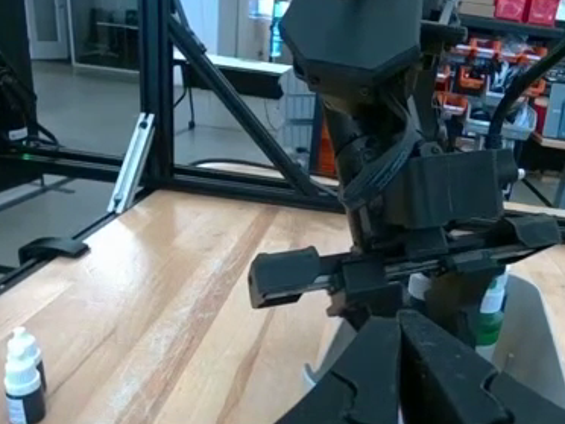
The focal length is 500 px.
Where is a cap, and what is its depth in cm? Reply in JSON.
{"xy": [23, 385], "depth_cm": 28.7}
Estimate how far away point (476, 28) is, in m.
2.11
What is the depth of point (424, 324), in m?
0.10
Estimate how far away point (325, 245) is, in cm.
60.4
